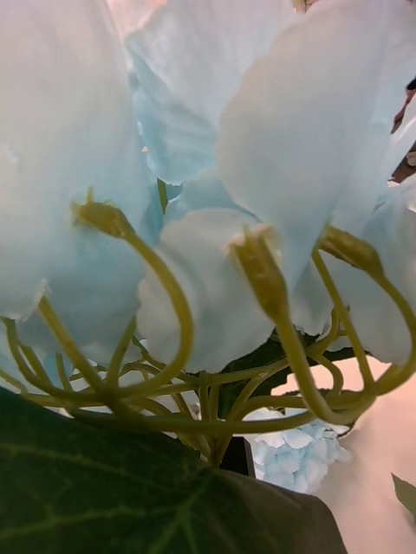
I'd like the distance from the camera to the surface at (x=351, y=475).
(a) 29.1 inches
(b) 59.5 inches
(c) 14.2 inches
(d) 121.7 inches
c
From the camera, how far is the surface at (x=365, y=466)?
(a) 10.0 inches
(b) 14.1 inches
b
Checking: how far is the surface at (x=380, y=526) from the surface at (x=373, y=446)?
(a) 1.5 inches
(b) 0.5 inches
(c) 2.9 inches
(d) 0.8 inches
c
